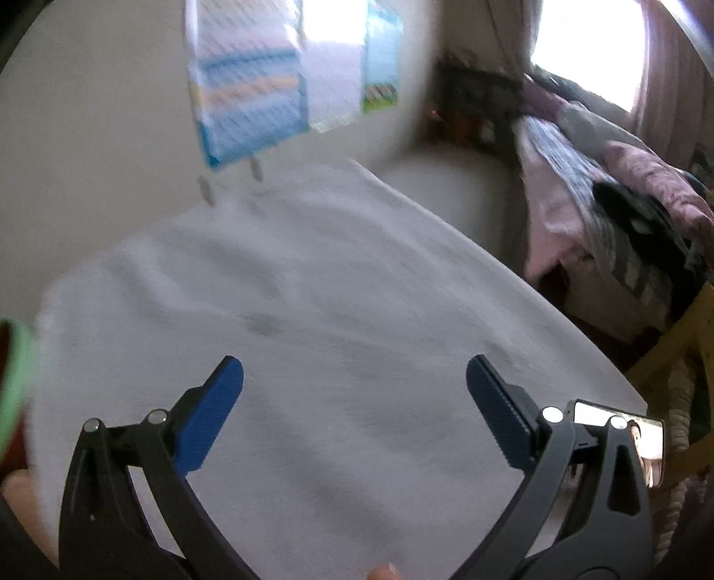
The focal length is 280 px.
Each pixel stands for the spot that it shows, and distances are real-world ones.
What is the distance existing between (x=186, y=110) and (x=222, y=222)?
14.98 inches

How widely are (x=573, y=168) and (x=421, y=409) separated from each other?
64.2 cm

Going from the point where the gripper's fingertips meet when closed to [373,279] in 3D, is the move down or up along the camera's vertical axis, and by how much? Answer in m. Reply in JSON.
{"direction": "up", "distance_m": 0.037}

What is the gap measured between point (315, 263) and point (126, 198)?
47.1cm

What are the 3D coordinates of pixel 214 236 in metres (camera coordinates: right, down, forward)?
(-0.163, -0.051, 0.286)

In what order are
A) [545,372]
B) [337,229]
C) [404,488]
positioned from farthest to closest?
1. [337,229]
2. [545,372]
3. [404,488]

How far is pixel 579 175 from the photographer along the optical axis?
40.7 centimetres

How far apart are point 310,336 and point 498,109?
2413 millimetres

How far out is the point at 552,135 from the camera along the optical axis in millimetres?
824

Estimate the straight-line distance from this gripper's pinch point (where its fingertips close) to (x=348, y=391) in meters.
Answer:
0.055

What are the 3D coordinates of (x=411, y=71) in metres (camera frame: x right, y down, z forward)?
(0.338, -1.263, 1.277)

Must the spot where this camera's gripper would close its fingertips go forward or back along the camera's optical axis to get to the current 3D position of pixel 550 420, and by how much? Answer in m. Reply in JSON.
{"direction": "back", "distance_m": 0.072}

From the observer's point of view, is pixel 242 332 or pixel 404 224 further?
pixel 404 224

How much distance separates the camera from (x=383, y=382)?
176mm

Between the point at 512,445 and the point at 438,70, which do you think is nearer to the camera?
the point at 512,445

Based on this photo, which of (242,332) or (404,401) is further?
(242,332)

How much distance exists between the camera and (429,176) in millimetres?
1471

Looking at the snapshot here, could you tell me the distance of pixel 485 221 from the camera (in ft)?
3.781

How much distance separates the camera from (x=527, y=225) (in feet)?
2.410

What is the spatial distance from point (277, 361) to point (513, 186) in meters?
1.682

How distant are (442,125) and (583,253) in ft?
6.957

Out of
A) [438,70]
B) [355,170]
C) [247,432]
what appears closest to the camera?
[247,432]

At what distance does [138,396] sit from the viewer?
5.86 inches

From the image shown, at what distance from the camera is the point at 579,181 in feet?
1.222

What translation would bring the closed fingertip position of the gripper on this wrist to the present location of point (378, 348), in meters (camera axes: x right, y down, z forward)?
(0.016, 0.012, 0.065)

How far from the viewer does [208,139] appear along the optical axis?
1.696 ft

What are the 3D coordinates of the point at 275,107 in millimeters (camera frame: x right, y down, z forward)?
(-228, -497, 649)
